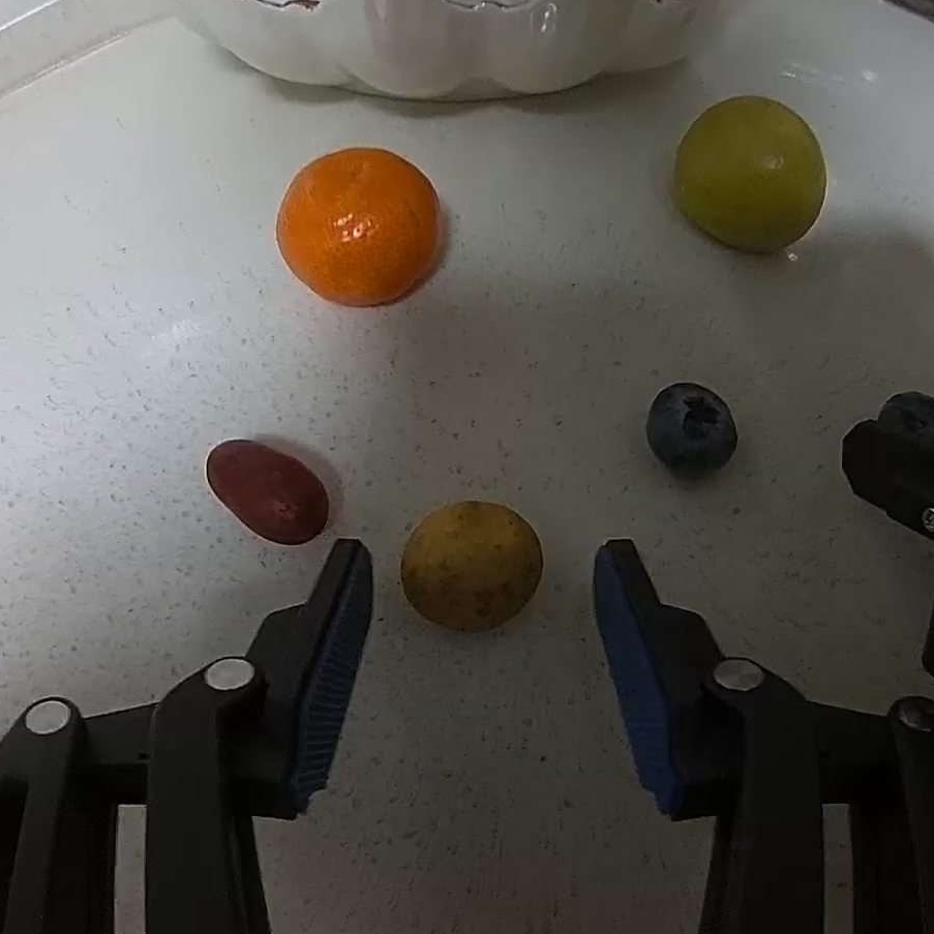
[request] Which lies at a shorter distance from the camera: the yellow-green fruit at column 750, row 178 or the small speckled yellow fruit at column 469, row 570? Return JSON.
[reply] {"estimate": "small speckled yellow fruit"}
[request] Does the small speckled yellow fruit at column 469, row 570 have a width larger than 11 millimetres? Return JSON.
[reply] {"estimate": true}
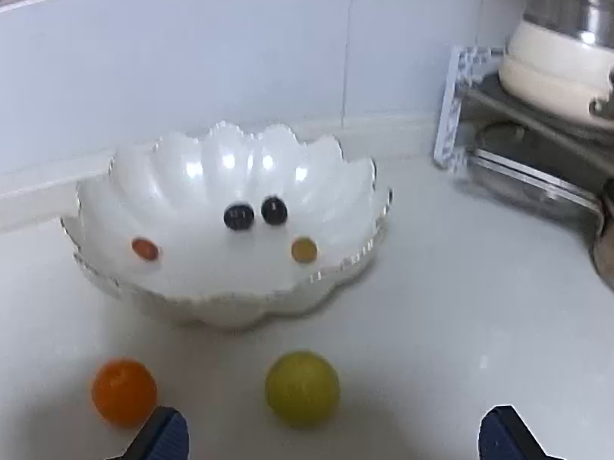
[request] Which lies at a shorter distance from the camera: the small yellow fruit at column 299, row 385 or the white scalloped bowl? Return JSON.
[reply] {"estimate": "small yellow fruit"}
[request] Does the small yellow fruit at column 299, row 385 have a width larger than 110 millimetres? Return JSON.
[reply] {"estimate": false}
